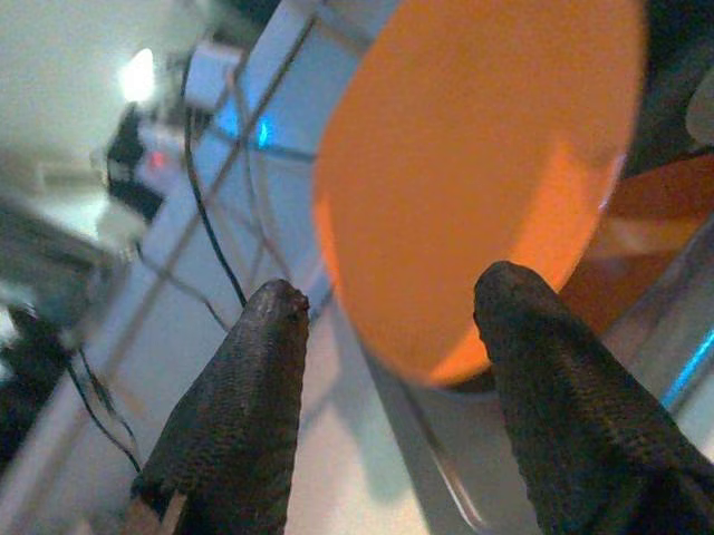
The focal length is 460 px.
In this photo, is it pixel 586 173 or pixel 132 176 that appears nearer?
pixel 586 173

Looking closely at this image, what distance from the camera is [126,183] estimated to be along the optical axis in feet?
1.918

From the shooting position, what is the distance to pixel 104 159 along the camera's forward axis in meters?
0.579

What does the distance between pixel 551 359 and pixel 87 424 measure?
67.0 cm

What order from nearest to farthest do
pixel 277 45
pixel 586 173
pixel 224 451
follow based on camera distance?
pixel 224 451 → pixel 586 173 → pixel 277 45

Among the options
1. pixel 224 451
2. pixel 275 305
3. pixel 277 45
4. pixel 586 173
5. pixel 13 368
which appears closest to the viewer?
pixel 224 451

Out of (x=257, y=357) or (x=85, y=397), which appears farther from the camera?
(x=85, y=397)

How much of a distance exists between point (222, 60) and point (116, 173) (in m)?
0.216

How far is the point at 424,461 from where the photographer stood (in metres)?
0.223

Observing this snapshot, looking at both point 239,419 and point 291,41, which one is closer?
point 239,419

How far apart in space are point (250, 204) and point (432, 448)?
0.409 m

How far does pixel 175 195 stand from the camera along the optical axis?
0.530 metres

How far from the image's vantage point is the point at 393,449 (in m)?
0.255

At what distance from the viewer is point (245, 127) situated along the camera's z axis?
0.526m

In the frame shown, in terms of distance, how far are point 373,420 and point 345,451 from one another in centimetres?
3.4

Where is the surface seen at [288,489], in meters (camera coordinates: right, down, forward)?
(-0.012, 0.037, 0.077)

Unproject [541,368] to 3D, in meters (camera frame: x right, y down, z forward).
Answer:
(0.028, 0.015, 0.071)

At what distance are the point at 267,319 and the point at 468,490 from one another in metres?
0.146

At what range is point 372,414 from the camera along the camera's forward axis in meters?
0.306

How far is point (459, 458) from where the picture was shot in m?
0.202

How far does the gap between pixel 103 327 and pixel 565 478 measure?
1.953 feet

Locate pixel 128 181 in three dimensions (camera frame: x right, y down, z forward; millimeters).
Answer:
(-302, -117, 584)

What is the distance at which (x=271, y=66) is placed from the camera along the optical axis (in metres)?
0.512
